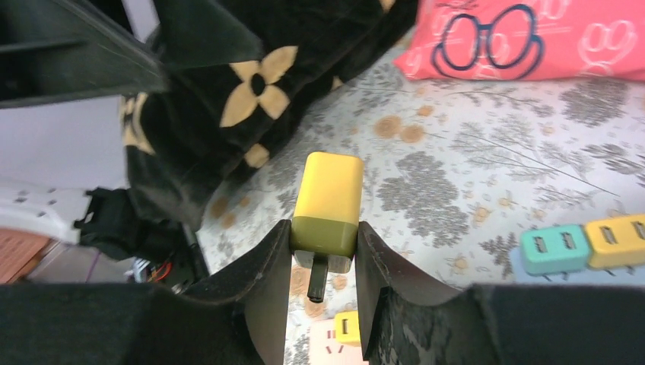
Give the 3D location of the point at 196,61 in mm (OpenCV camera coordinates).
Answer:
(-90, -87, 227)

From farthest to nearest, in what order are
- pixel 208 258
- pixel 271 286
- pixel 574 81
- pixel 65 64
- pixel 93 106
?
pixel 93 106, pixel 208 258, pixel 574 81, pixel 65 64, pixel 271 286

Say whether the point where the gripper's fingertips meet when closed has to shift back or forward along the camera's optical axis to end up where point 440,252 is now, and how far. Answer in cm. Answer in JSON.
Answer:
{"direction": "forward", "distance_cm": 20.0}

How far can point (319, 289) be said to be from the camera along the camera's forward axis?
13.1 centimetres

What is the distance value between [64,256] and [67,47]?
0.774 metres

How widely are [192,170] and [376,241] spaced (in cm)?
37.0

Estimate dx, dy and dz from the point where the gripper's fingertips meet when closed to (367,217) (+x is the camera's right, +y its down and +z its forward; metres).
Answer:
(0.053, 0.021, 0.260)

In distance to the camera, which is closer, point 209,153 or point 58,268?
point 209,153

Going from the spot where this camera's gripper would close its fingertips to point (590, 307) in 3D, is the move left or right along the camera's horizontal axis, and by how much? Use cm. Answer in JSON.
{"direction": "right", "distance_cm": 2.7}

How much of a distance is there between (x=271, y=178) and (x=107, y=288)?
1.622 feet

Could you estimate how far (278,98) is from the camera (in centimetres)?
45.8

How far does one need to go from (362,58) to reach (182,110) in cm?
27.8

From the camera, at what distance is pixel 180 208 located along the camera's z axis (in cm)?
44.6

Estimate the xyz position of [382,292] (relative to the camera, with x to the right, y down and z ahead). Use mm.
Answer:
(12, 22, 68)

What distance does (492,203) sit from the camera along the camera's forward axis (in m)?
0.348

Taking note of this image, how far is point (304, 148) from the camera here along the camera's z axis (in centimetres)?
52.0

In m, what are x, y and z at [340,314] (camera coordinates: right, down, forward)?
(0.013, 0.114, 0.293)

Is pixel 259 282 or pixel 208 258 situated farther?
pixel 208 258

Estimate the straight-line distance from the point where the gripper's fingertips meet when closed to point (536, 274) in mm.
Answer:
216

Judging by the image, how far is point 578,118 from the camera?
0.347 metres

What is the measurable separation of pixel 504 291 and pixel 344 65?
0.510 metres

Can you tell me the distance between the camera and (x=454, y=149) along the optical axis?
39.8 centimetres

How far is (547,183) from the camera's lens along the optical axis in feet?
1.087

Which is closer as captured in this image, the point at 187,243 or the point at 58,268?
the point at 187,243

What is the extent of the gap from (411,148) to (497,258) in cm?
17.1

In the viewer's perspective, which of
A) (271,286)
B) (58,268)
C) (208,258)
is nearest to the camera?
(271,286)

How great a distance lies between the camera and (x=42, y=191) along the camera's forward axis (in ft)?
1.358
